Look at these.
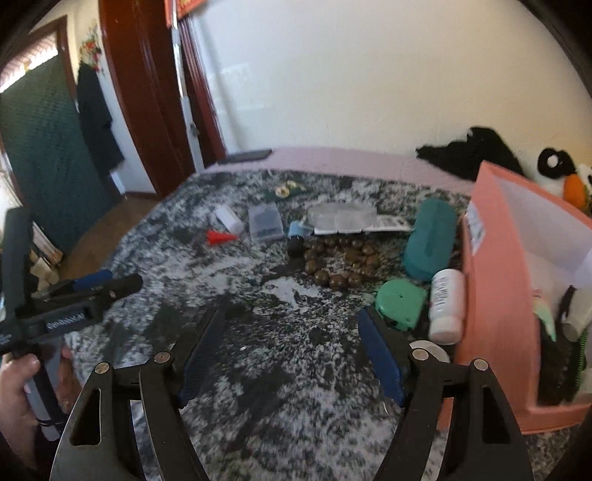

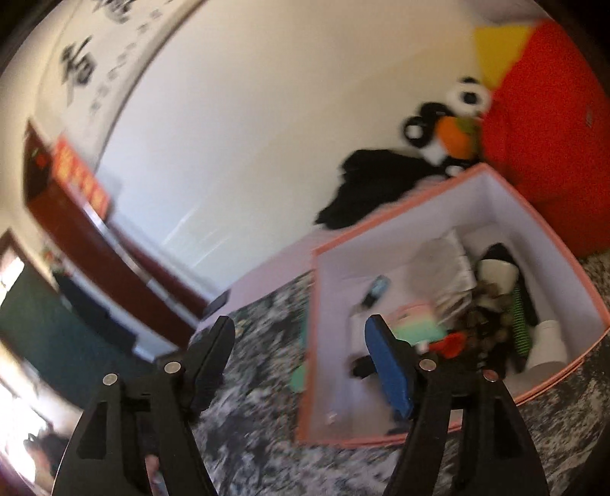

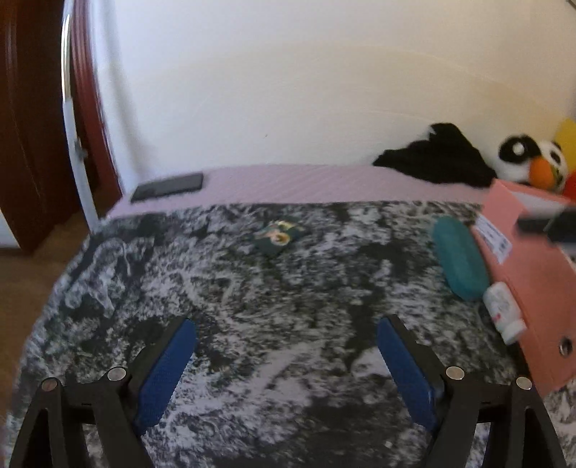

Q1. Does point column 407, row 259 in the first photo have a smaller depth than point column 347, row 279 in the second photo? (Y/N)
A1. Y

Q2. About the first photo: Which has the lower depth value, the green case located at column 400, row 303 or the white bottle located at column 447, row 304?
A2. the white bottle

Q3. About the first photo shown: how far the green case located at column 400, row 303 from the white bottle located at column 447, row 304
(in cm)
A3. 5.6cm

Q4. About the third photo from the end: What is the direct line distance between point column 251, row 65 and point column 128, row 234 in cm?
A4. 68.3cm

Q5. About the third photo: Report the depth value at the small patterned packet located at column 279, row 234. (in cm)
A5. 37.1cm

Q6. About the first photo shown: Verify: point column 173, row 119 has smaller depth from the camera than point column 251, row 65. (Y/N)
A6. N

